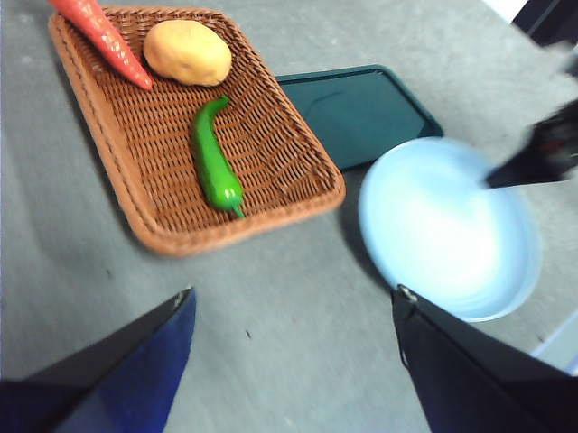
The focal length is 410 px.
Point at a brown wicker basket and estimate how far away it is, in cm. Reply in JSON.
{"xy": [292, 182], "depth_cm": 41.6}
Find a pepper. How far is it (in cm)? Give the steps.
Location: (83, 15)
Endpoints: (96, 47), (115, 29)
Span in pixels = √((115 - 96)² + (47 - 29)²) = 26 px
Physical span ≈ 2.5 cm
Distance from the camera = focal length × physical span / span in pixels = 410 × 2.5 / 26 = 39.4 cm
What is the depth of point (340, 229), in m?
0.438
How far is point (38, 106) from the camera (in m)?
0.400
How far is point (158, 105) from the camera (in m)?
0.436
